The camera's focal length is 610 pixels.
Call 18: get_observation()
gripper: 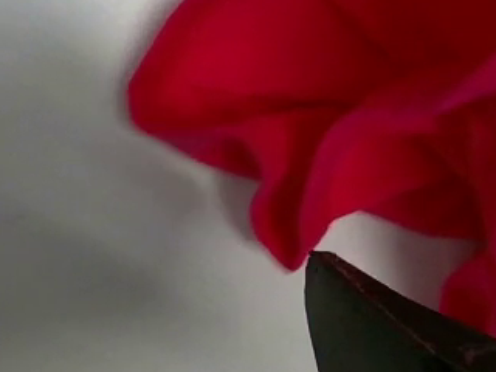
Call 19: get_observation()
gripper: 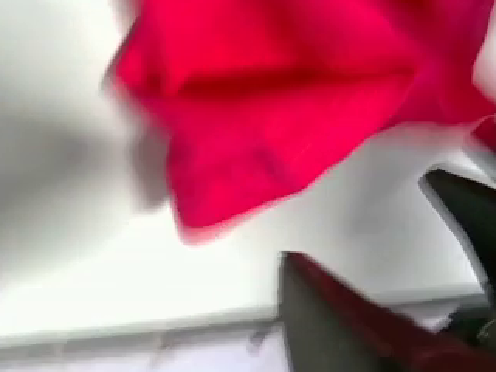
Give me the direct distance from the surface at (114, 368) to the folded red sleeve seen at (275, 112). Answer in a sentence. The estimated distance from the folded red sleeve seen at (275, 112) to the surface at (114, 368) is 5.9 inches.
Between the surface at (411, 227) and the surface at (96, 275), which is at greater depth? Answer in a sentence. Of the surface at (411, 227) and the surface at (96, 275), the camera is farther from the surface at (411, 227).
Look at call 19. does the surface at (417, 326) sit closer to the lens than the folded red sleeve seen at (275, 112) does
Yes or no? Yes.
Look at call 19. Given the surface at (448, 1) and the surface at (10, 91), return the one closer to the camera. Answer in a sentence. Comparing how far the surface at (448, 1) and the surface at (10, 91) are from the camera, the nearer is the surface at (10, 91).
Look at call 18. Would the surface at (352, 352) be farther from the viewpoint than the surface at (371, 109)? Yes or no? No.
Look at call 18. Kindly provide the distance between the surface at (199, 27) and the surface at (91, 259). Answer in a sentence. The vector from the surface at (199, 27) to the surface at (91, 259) has a length of 3.3 inches.
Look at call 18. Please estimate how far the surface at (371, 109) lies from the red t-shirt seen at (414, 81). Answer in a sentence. The 3D distance between the surface at (371, 109) and the red t-shirt seen at (414, 81) comes to 0.6 inches.
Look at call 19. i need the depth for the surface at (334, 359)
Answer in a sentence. The surface at (334, 359) has a depth from the camera of 4.1 inches.
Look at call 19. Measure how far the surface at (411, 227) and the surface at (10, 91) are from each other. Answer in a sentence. Measured point to point, the surface at (411, 227) and the surface at (10, 91) are 10.3 inches apart.
